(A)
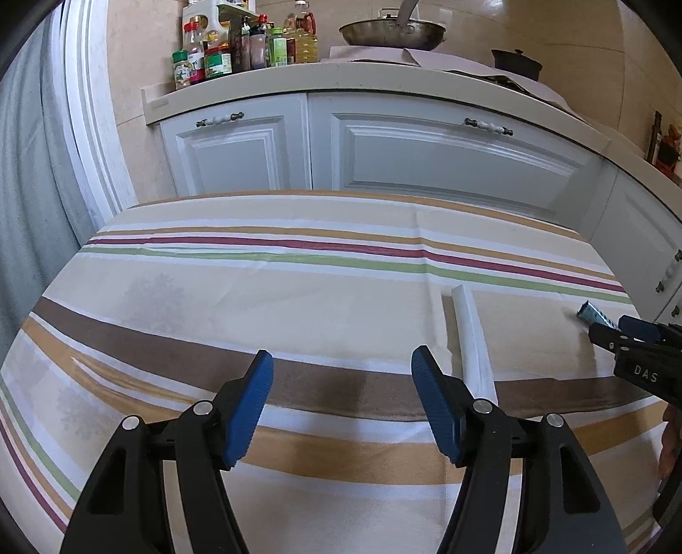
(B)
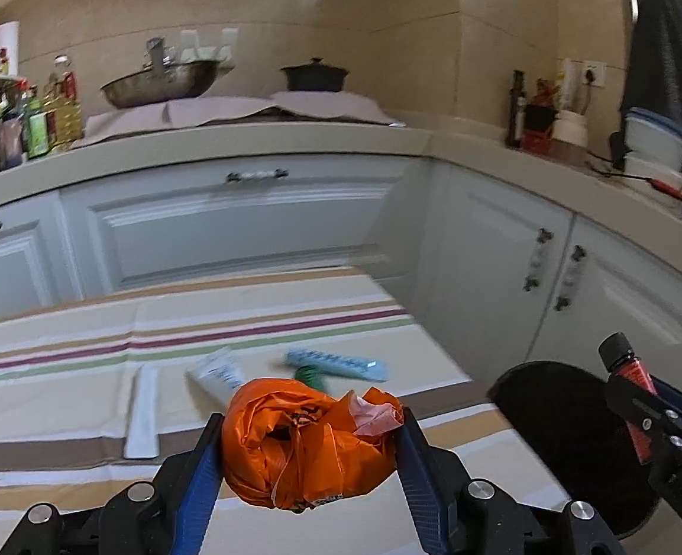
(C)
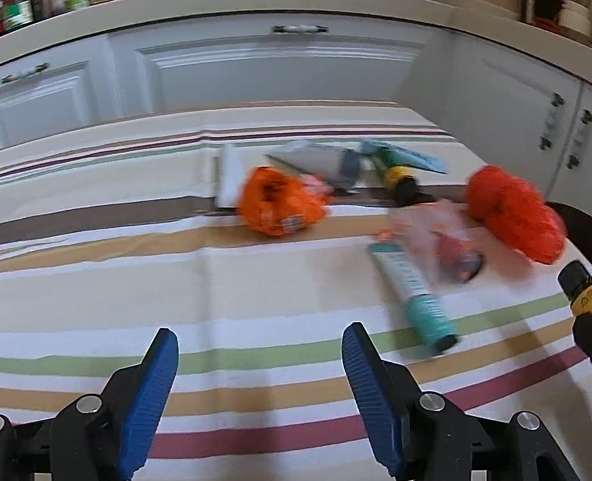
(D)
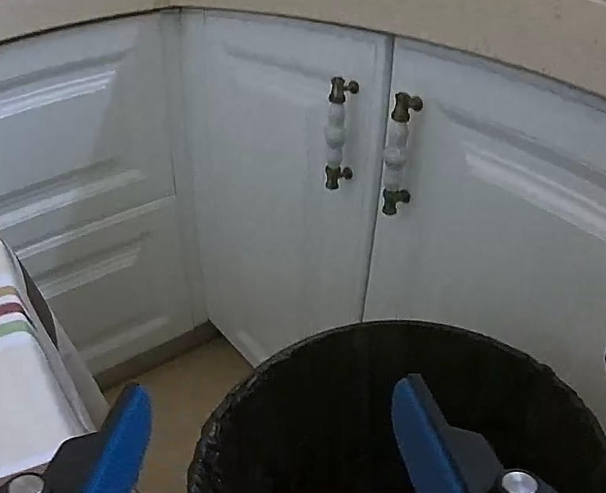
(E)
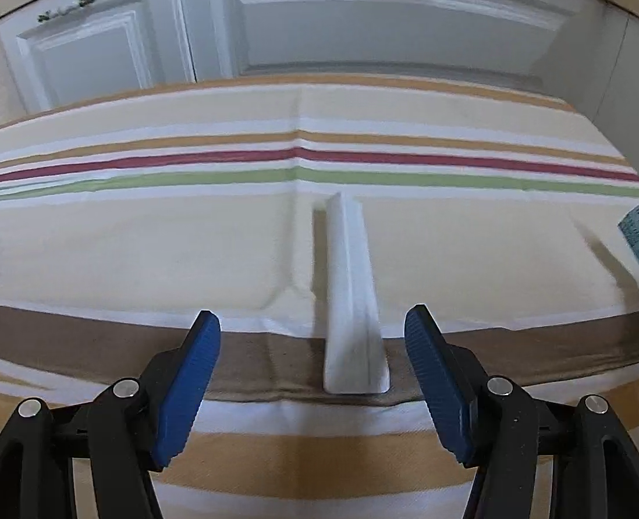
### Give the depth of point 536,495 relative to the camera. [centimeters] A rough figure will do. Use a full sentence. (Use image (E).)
In camera coordinates, point 536,495 has a depth of 9 cm.

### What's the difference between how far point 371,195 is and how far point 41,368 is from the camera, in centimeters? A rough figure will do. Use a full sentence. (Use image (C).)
How much farther point 371,195 is than point 41,368 from the camera: 13 cm.

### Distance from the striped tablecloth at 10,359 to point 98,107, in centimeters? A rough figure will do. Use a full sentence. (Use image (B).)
The Euclidean distance from point 98,107 to the striped tablecloth at 10,359 measures 99 cm.

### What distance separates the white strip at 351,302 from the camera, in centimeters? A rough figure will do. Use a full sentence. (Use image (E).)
The camera sees the white strip at 351,302 at a depth of 14 cm.

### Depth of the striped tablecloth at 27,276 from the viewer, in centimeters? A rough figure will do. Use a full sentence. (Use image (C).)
The distance between the lens and the striped tablecloth at 27,276 is 18 cm.

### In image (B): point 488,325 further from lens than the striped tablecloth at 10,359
Yep.

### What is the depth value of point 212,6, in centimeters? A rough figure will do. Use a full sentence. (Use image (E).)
The range from the camera to point 212,6 is 43 cm.

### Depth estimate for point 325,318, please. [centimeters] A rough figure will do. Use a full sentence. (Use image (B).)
Point 325,318 appears at a camera distance of 37 cm.

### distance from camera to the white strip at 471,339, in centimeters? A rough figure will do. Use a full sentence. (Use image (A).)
In camera coordinates, the white strip at 471,339 has a depth of 15 cm.

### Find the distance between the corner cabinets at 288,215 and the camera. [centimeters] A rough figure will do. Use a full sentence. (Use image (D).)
Along the camera's viewing axis, the corner cabinets at 288,215 is 62 cm out.

